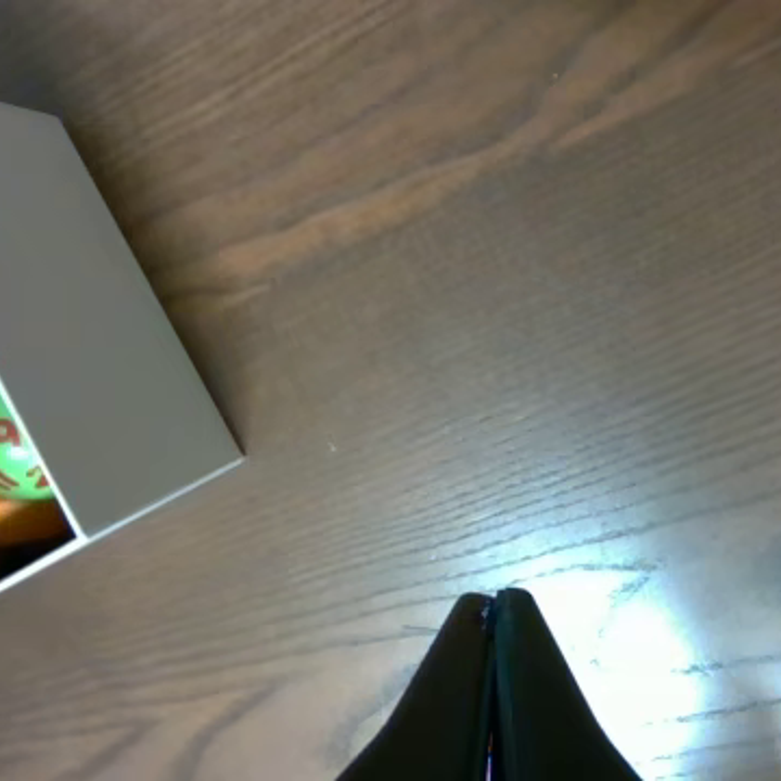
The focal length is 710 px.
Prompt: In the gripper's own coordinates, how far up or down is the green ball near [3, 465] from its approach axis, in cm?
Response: down 6.3

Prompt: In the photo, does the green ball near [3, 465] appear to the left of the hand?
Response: yes

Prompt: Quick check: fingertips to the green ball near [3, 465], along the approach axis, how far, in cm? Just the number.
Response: 15.2

